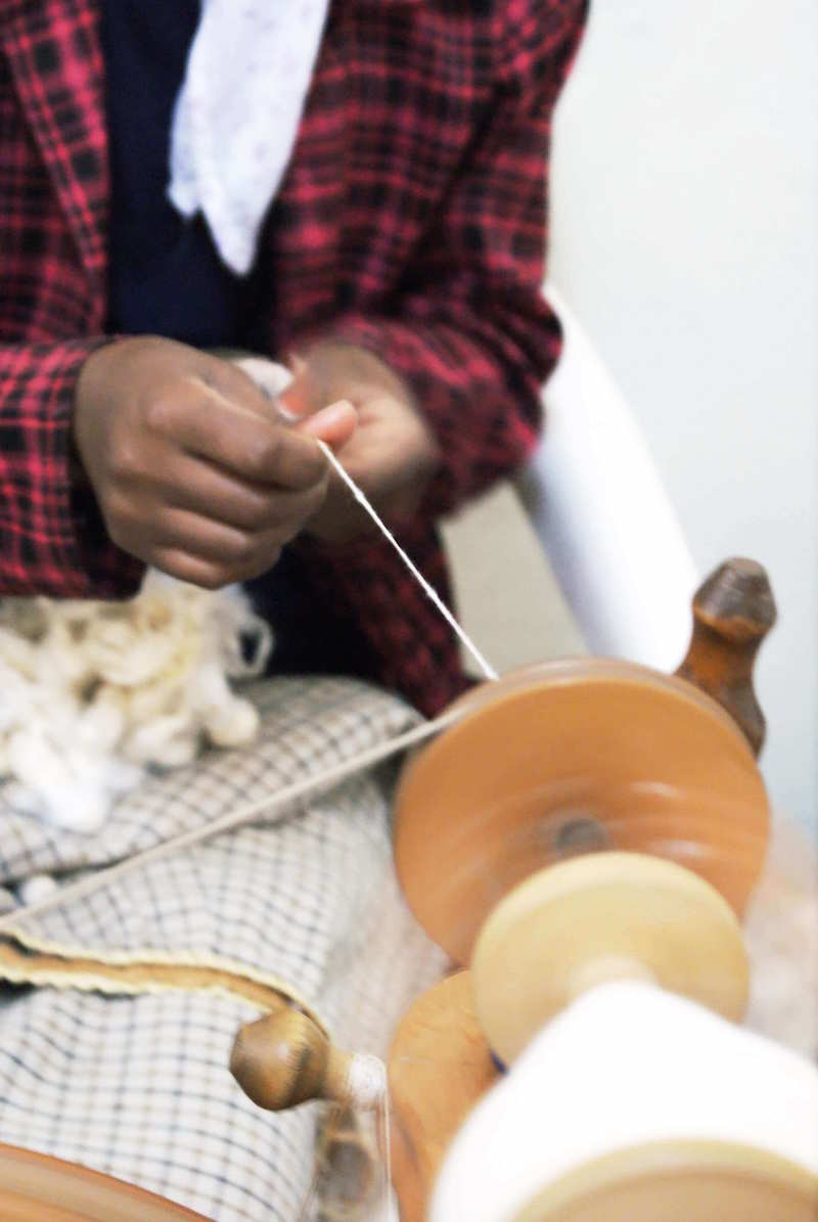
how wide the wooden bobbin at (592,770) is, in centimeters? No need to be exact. 13 cm
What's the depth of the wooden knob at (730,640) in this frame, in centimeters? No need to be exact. 66 cm
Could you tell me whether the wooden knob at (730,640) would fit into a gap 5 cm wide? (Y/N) Y
